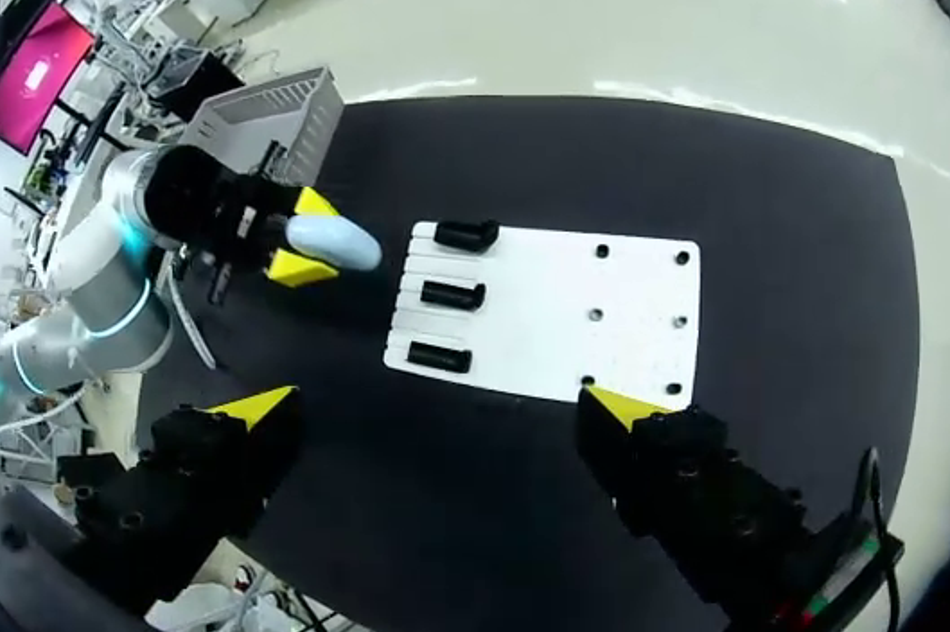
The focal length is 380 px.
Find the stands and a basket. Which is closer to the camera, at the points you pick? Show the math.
Stands: pixel (451, 295), depth ≈ 34.9 cm
Basket: pixel (266, 121), depth ≈ 59.1 cm
Comparison: 34.9 < 59.1
Closer to the camera: stands
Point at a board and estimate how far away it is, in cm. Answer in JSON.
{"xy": [566, 316], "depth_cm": 33.1}
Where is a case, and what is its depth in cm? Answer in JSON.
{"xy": [340, 243], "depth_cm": 20.1}
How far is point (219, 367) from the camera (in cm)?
43.9
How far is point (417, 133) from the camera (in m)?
0.46
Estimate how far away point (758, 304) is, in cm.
27.5
